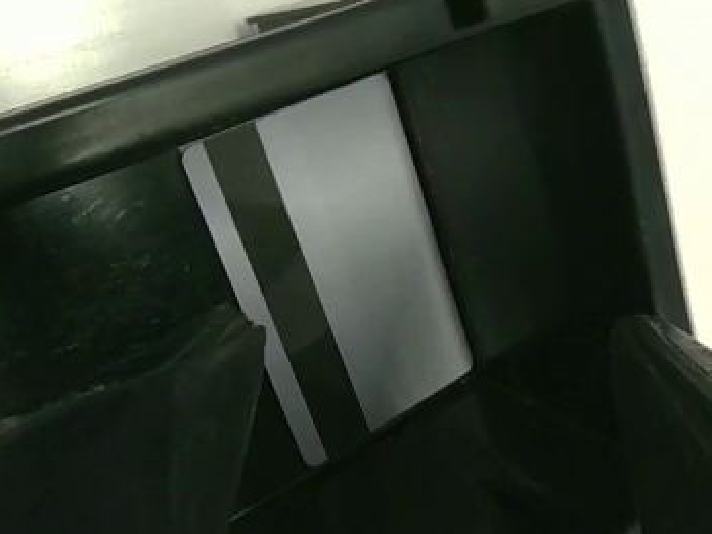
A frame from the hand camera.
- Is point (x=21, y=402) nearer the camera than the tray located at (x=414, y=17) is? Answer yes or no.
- No.
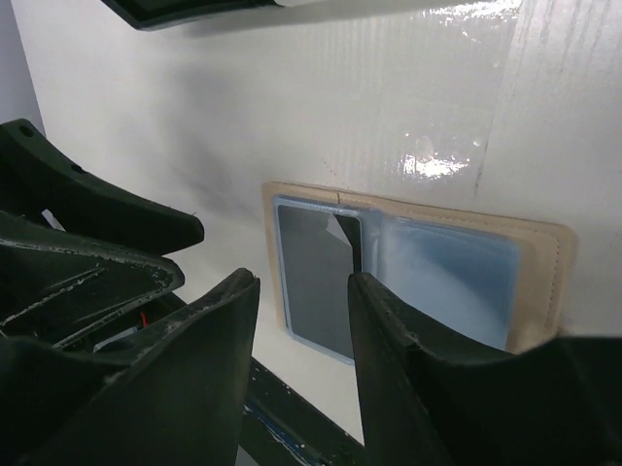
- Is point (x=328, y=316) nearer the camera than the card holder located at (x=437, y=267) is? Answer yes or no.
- No.
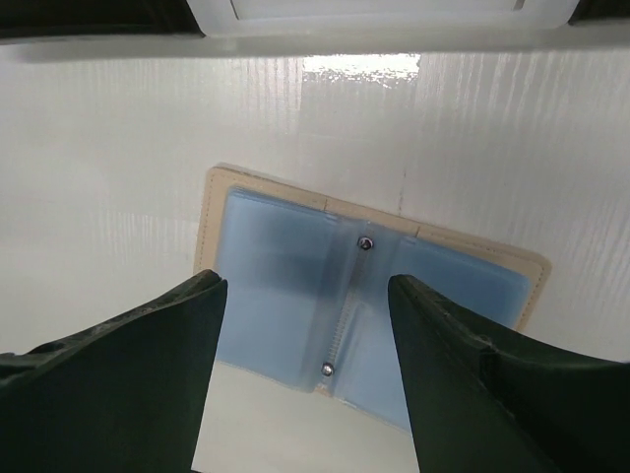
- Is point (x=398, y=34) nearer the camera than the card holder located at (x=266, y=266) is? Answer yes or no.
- Yes.
